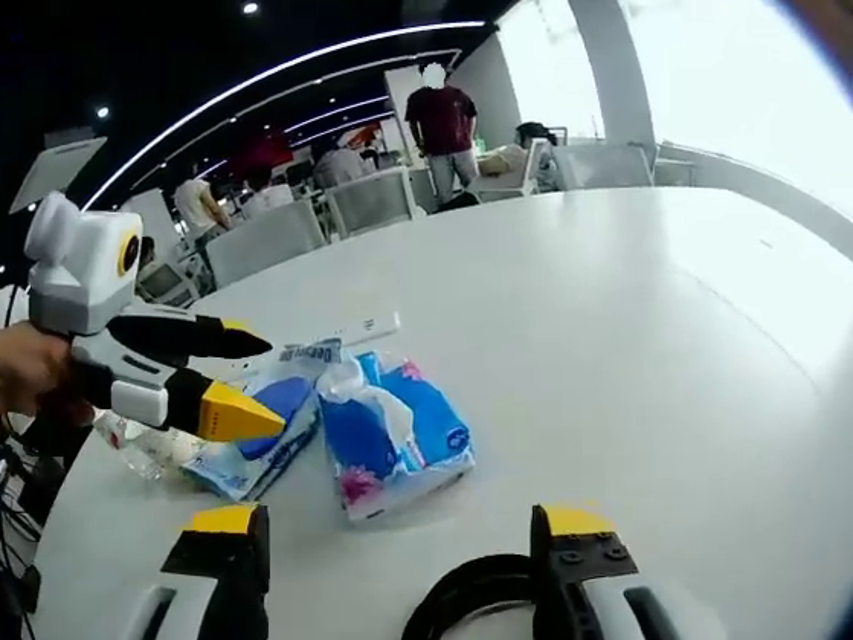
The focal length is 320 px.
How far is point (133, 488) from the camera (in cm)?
31.4
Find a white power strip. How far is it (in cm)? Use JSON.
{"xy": [373, 327], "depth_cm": 43.8}
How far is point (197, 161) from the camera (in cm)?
390.9
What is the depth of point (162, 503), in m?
0.282
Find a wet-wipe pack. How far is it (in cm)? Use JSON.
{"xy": [397, 436], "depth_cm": 21.0}
